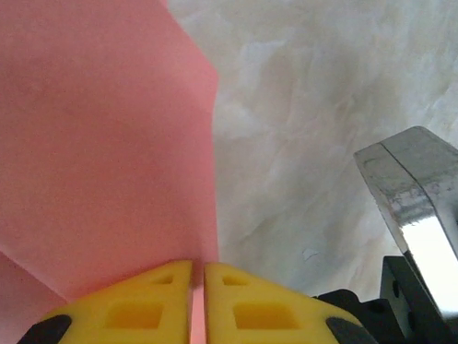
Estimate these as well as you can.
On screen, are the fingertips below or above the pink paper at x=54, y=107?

below

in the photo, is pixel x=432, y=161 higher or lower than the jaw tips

higher

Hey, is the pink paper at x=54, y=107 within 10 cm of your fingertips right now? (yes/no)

yes

